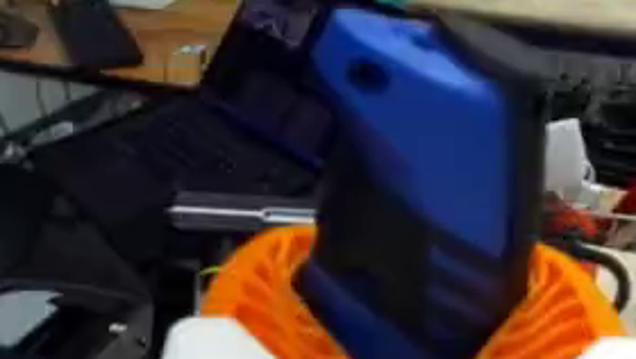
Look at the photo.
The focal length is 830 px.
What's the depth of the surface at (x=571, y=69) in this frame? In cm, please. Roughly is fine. Somewhere near 363 cm.
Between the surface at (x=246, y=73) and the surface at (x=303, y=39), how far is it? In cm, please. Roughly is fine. I'd say 10 cm.
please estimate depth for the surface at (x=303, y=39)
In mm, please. The depth is 1075 mm.
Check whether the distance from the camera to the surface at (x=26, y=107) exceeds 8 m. nope
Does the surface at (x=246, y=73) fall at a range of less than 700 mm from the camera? nope
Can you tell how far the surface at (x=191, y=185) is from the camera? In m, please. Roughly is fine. Somewhere near 0.98 m.
